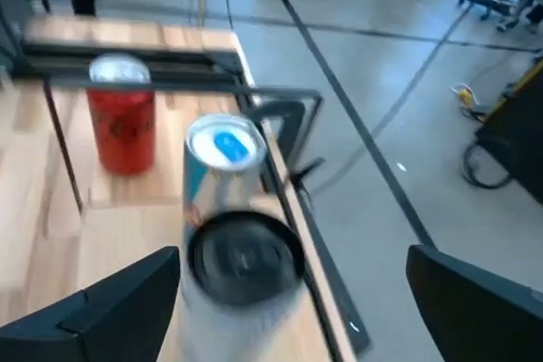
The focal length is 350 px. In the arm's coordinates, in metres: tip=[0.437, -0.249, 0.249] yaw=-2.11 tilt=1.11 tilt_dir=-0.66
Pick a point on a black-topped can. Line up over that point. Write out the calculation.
Black-topped can: at (241, 282)
Going straight down, the gripper lands at: (263, 322)
Offset right in the picture ≈ -0.010 m
Offset up in the picture ≈ 0.015 m
Picture right, in the arm's axes = (cos(yaw), sin(yaw)) = (cos(-2.11), sin(-2.11)) = (-0.513, -0.858)
Picture up, in the arm's axes = (-sin(yaw), cos(yaw)) = (0.858, -0.513)
Move = offset right * picture right + offset up * picture up = -0.010 * (-0.513, -0.858) + 0.015 * (0.858, -0.513) = (0.018, 0.001) m
Target = tip + move = (0.437, -0.249) + (0.018, 0.001) = (0.455, -0.248) m
Length of the move = sqrt(0.018^2 + 0.001^2) = 0.018 m
Already lined up (within 0.02 m)? 0.018 < 0.02, so yes
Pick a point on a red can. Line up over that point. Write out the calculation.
Red can: at (123, 112)
Going straight down, the gripper lands at: (263, 322)
Offset right in the picture ≈ -0.120 m
Offset up in the picture ≈ 0.229 m
Picture right, in the arm's axes = (cos(yaw), sin(yaw)) = (cos(-2.11), sin(-2.11)) = (-0.513, -0.858)
Picture up, in the arm's axes = (-sin(yaw), cos(yaw)) = (0.858, -0.513)
Move = offset right * picture right + offset up * picture up = -0.120 * (-0.513, -0.858) + 0.229 * (0.858, -0.513) = (0.258, -0.015) m
Target = tip + move = (0.437, -0.249) + (0.258, -0.015) = (0.695, -0.264) m
Length of the move = sqrt(0.258^2 + (-0.015)^2) = 0.258 m
Already lined up (within 0.02 m)? 0.258 >= 0.02, so no
